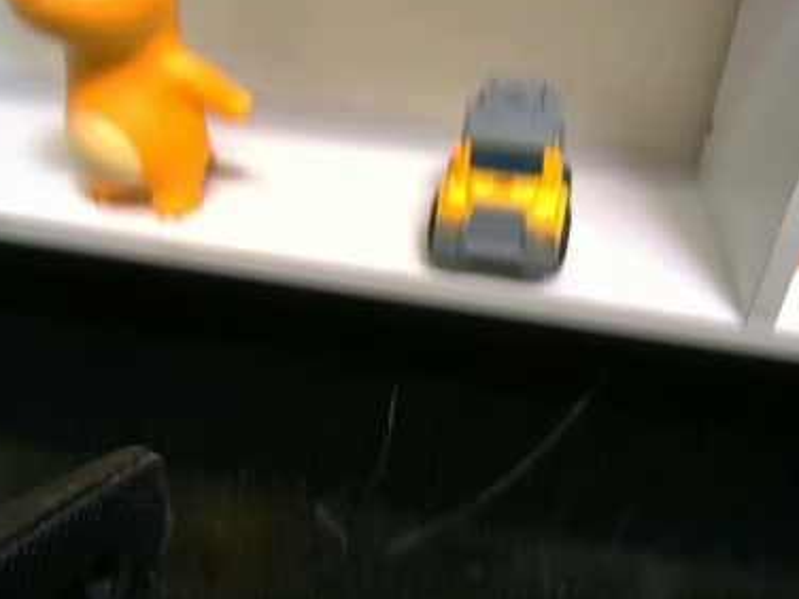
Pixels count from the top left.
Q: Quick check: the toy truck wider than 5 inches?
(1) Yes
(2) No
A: 2
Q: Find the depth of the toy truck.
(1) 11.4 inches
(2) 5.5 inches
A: 1
